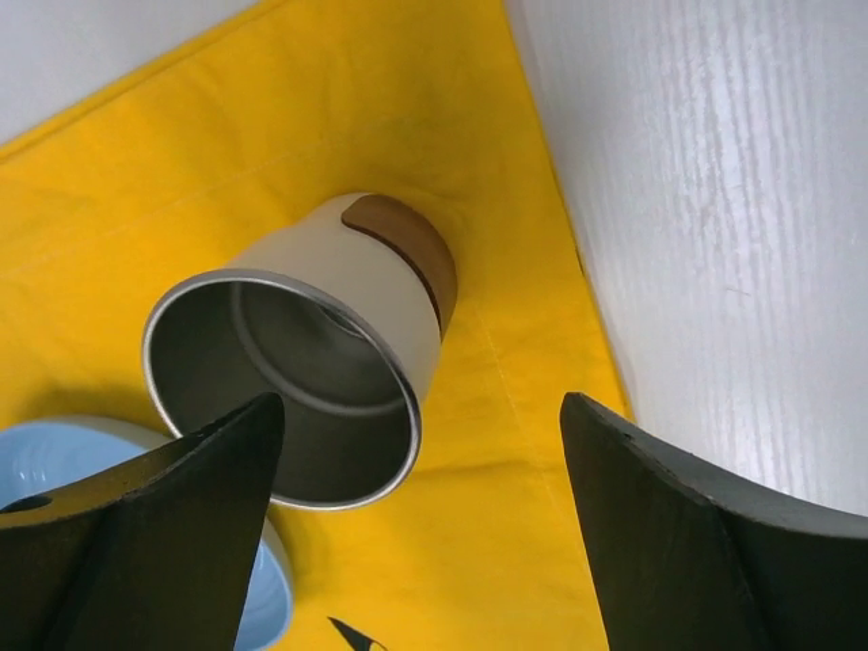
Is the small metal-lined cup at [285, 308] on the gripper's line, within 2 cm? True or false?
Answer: False
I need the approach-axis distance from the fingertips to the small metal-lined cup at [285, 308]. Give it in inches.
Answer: Approximately 2.1 in.
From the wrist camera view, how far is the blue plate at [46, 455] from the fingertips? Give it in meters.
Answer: approx 0.273 m
